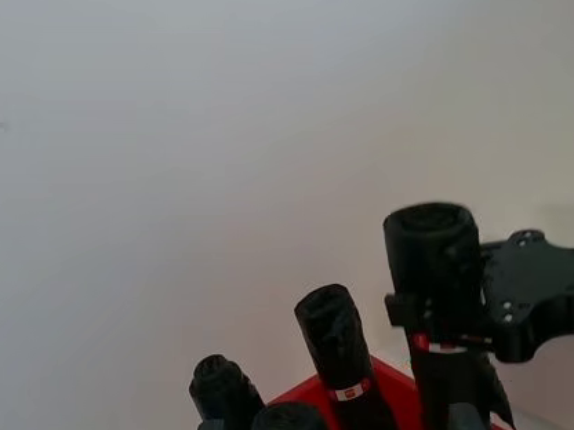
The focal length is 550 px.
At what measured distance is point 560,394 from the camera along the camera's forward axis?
0.397 meters

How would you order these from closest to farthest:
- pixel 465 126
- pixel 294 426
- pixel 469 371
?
pixel 294 426
pixel 469 371
pixel 465 126

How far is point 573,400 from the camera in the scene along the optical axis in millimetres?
389

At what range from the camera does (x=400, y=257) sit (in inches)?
11.01

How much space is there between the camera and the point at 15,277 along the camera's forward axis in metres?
0.452

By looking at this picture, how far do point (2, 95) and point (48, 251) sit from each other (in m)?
0.127

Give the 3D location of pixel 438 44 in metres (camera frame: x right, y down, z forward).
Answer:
(0.167, -0.187, 0.603)

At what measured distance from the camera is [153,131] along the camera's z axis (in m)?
0.486

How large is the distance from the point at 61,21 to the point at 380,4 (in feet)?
0.997

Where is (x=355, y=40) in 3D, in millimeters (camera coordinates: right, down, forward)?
(70, -175, 558)

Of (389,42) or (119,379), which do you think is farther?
(389,42)

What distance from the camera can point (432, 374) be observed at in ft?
0.991

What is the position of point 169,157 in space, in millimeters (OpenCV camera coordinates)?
(-104, -50, 494)

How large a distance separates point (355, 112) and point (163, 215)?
0.223m

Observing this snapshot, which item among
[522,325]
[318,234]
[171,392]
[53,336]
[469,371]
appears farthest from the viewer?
[318,234]

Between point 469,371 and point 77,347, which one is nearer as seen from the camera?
point 469,371

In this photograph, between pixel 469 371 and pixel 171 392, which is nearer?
pixel 469 371

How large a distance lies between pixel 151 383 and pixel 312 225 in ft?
0.728

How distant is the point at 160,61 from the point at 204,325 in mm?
246

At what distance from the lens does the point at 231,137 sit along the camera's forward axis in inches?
20.32

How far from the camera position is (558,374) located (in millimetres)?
389

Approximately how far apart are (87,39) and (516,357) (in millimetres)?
399

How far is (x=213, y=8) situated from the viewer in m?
0.494
